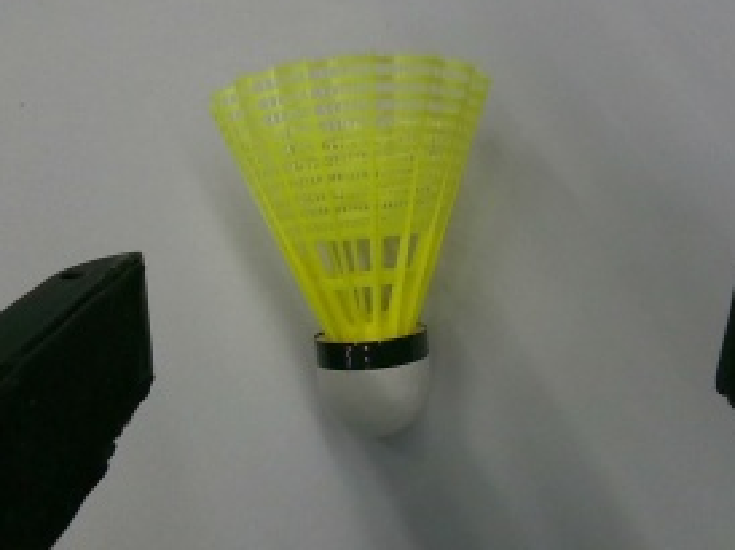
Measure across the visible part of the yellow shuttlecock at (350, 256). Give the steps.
Actual size ≈ 6.4 cm
Opposite edges: (350, 57), (350, 368)
Apparent size = 368 - 57 = 311 px
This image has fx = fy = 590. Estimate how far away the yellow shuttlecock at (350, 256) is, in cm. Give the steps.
Distance = focal length × actual size / apparent size = 590 × 6.4 / 311 = 12.1 cm
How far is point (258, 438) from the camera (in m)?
0.14
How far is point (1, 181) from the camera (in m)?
0.17
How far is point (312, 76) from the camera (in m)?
0.11
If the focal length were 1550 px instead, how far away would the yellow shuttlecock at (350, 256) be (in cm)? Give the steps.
Distance = focal length × actual size / apparent size = 1550 × 6.4 / 311 = 31.9 cm
